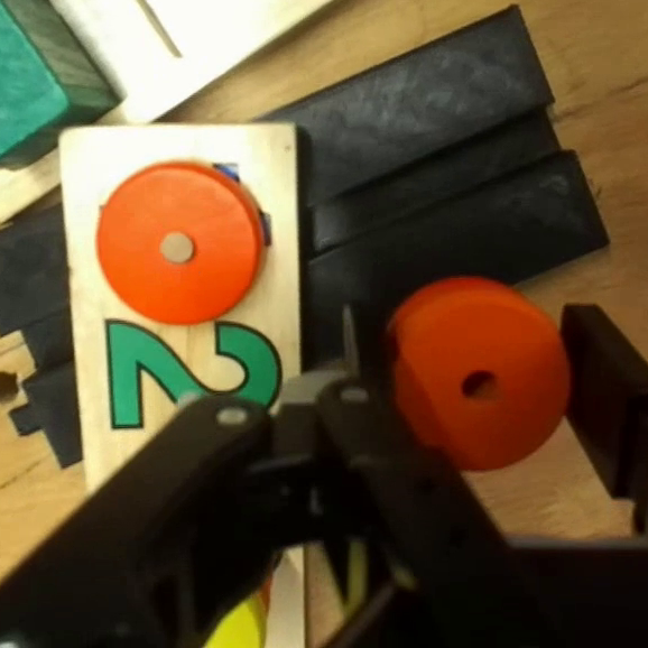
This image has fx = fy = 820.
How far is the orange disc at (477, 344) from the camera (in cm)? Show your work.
Physical size ≈ 3.7 cm
Endpoints: (469, 277), (493, 468)
Apparent size = √((493 − 469)² + (468 − 277)²) = 193 px
Distance = focal length × physical size ÷ apparent size = 820 × 3.7 ÷ 193 = 15.7 cm
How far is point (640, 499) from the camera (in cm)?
13.2
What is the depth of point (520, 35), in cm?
19.8
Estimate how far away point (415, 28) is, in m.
0.214
